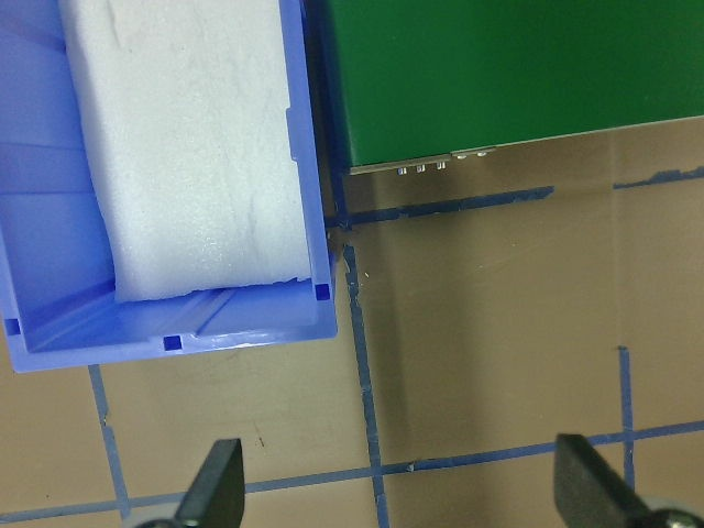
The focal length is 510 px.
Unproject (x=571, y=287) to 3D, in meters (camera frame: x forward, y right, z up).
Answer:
(0.460, 0.195, -0.020)

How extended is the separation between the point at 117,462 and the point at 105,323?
7.15 inches

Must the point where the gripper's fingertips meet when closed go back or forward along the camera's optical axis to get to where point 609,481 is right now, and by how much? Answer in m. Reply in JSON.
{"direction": "back", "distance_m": 0.044}

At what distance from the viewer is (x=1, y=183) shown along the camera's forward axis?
0.307 meters

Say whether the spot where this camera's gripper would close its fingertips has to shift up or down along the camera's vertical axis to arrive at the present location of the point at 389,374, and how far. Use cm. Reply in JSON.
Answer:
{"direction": "down", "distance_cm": 4.2}

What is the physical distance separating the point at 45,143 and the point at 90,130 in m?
0.045

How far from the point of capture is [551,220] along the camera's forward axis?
450mm

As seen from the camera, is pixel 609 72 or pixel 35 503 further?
pixel 35 503

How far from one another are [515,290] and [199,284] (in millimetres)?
274

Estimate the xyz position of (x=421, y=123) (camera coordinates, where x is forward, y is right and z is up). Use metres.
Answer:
(0.358, 0.047, 0.100)

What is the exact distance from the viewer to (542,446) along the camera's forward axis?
48.3 centimetres

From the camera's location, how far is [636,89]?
14.31 inches

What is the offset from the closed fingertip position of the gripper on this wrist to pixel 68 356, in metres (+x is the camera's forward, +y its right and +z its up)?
(0.154, -0.189, 0.001)

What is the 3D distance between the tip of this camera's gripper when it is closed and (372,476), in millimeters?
352

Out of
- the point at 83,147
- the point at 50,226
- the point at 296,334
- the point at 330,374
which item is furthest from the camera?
the point at 330,374

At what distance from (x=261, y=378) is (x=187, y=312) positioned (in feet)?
0.394

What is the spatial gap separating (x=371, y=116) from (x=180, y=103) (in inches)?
5.92

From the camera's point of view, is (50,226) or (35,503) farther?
(35,503)

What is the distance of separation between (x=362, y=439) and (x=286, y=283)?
0.171m

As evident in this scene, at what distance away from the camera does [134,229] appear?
1.321 ft

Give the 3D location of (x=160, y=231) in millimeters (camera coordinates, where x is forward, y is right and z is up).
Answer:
(404, -154, 27)

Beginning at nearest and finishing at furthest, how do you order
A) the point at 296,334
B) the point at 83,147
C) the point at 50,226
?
the point at 296,334 < the point at 50,226 < the point at 83,147

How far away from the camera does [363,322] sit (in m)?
0.458

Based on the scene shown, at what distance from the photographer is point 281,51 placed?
38.8 cm

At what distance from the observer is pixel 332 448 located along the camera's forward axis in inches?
18.77

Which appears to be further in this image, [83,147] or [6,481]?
[6,481]

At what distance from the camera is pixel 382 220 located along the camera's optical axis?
17.50 inches
